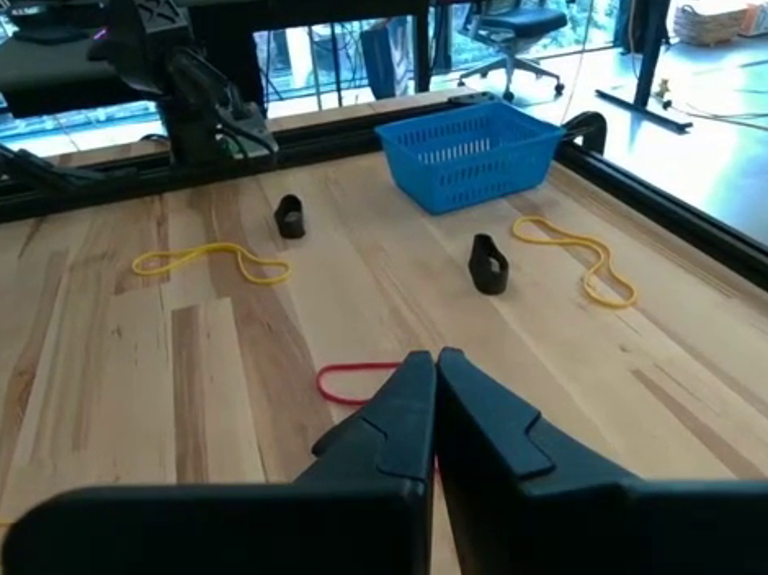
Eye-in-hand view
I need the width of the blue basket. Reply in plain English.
About 0.165 m, judging by the image.
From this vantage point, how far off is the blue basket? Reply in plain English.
0.467 m.
